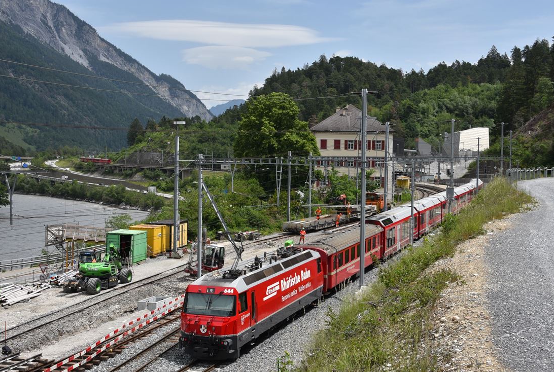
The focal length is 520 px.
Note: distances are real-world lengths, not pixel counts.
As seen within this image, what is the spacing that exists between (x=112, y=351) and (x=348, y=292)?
10275mm

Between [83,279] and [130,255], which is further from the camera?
[130,255]

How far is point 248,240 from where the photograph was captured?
133ft

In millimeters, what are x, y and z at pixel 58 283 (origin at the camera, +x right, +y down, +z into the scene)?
(-11331, 5029, 26908)

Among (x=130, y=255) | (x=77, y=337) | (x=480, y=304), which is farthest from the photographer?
(x=130, y=255)

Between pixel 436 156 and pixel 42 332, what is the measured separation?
36527mm

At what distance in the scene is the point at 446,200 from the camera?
140 ft

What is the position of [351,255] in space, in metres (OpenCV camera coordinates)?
(3.62, 3.38, 25.06)

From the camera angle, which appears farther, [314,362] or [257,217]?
[257,217]

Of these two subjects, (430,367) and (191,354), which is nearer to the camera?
(430,367)

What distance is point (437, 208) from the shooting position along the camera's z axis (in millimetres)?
40968

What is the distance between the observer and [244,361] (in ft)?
53.0

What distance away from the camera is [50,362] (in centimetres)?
1620

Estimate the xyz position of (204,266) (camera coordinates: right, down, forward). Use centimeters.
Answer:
(-408, 451, 2907)

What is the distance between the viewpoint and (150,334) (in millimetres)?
19139

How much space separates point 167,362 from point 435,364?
8.40 meters

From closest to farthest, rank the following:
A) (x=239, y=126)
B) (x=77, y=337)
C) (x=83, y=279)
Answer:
(x=77, y=337) → (x=83, y=279) → (x=239, y=126)

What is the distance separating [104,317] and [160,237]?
1309 cm

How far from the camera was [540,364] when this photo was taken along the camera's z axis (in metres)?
11.3

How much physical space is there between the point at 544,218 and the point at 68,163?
6725 centimetres

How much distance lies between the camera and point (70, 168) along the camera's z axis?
75.6m

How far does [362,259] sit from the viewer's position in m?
23.0

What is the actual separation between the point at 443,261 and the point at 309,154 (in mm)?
30215
